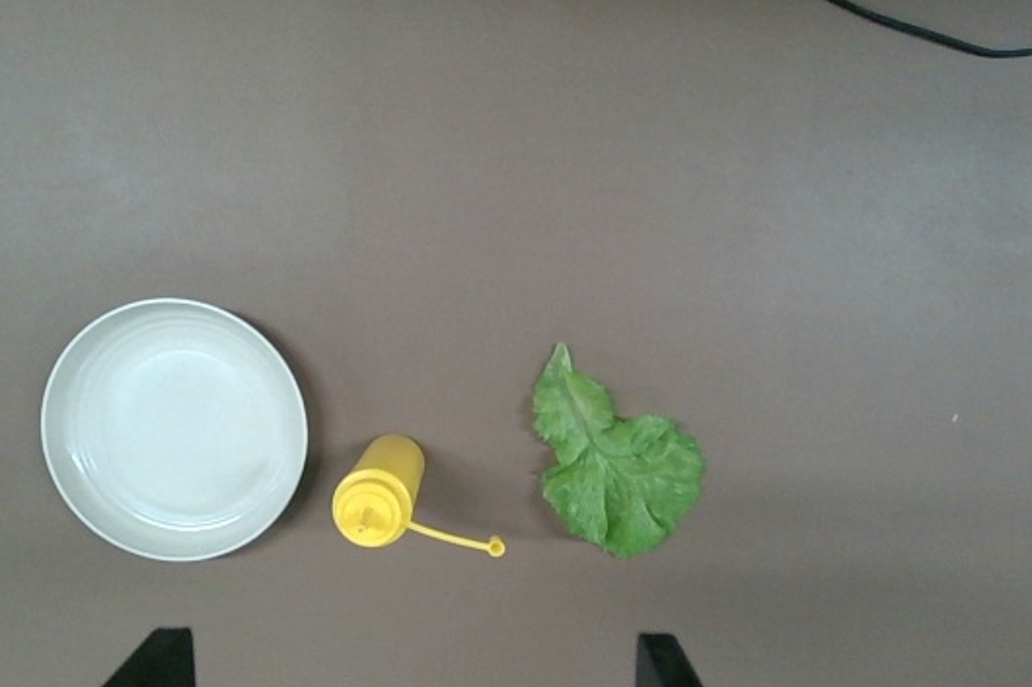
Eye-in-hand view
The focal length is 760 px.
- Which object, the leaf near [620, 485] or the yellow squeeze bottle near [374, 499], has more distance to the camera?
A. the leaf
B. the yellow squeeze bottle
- A
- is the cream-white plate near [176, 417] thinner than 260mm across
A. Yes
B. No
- A
